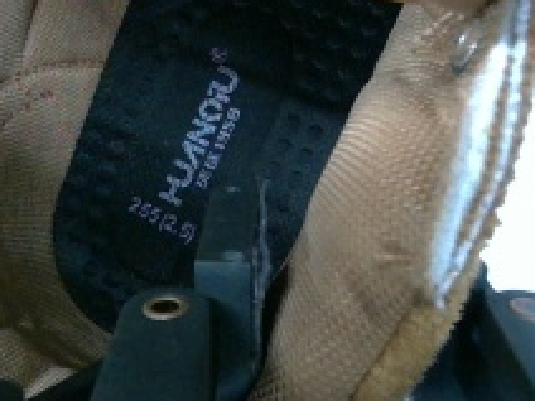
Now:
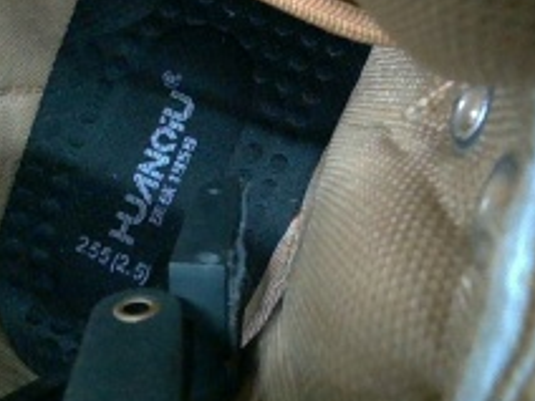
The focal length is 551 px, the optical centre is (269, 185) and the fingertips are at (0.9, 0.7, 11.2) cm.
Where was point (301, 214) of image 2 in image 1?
[326, 170]
